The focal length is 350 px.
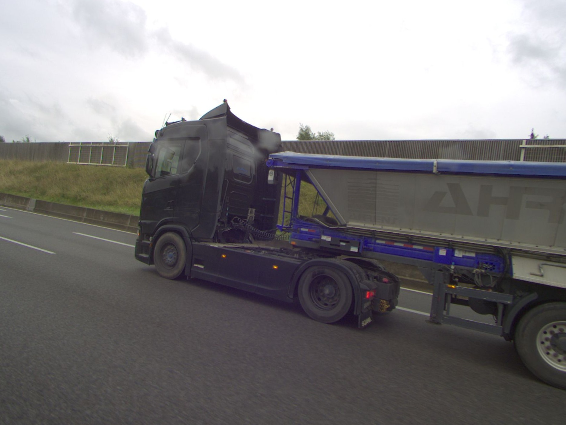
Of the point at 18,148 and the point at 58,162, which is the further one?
the point at 18,148

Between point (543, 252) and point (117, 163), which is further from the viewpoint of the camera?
point (117, 163)

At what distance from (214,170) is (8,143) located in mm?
54331

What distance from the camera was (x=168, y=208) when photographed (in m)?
7.94

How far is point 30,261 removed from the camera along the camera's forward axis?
7.34m

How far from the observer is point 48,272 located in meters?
6.54

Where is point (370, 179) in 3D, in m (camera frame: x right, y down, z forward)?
(1.45, -0.52, 5.92)

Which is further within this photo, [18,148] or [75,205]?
[18,148]

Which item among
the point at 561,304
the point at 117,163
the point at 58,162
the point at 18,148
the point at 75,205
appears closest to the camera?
the point at 561,304

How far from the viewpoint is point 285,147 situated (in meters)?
8.95

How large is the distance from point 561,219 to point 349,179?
9.62 feet

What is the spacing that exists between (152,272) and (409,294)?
19.1 feet

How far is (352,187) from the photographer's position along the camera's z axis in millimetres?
6143

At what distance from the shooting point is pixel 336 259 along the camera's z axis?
7.02 metres

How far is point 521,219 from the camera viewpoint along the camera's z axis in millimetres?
5078

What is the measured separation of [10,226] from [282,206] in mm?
12240

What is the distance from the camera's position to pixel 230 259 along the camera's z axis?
6898 millimetres

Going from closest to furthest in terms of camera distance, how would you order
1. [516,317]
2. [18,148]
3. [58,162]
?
[516,317], [58,162], [18,148]

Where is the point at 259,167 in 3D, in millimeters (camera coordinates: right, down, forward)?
(-469, -857, 6997)

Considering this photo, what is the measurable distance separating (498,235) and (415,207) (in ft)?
3.92

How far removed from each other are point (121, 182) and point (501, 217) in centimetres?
2941

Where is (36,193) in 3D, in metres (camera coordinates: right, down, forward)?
(-22.72, -1.67, 31.20)

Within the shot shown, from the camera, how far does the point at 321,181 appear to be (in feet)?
21.9
